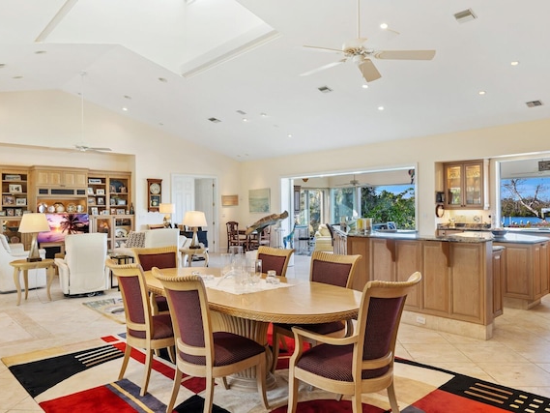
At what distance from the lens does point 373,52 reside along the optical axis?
350 centimetres

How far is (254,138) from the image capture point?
1024 centimetres

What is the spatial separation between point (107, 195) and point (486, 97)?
9007mm

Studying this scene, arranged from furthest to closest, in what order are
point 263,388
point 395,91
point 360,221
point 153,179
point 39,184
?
1. point 153,179
2. point 39,184
3. point 395,91
4. point 360,221
5. point 263,388

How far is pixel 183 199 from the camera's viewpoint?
12428mm

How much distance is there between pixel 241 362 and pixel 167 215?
30.5 ft

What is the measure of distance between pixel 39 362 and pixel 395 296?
10.4 ft

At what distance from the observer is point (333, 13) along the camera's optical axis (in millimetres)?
4717

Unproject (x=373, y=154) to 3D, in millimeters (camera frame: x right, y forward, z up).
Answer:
(2286, 9223, 1212)

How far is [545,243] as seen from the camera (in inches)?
222

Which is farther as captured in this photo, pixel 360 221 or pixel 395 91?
pixel 395 91

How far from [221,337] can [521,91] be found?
5.77 metres

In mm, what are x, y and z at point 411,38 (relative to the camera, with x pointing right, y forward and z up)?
(1696, 4952, 2094)

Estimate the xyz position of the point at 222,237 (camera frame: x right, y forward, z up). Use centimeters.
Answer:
(-165, 1247, -97)

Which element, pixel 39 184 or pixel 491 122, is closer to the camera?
pixel 491 122

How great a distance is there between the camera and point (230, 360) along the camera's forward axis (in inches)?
96.0

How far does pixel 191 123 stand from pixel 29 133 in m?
3.63

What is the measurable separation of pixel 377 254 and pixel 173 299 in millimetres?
3130

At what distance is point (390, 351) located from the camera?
7.52 feet

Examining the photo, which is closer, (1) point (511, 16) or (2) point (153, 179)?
(1) point (511, 16)

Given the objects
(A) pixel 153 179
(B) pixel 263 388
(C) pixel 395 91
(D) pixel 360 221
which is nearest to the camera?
(B) pixel 263 388

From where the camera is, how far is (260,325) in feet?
9.47

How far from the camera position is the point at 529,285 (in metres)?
5.19
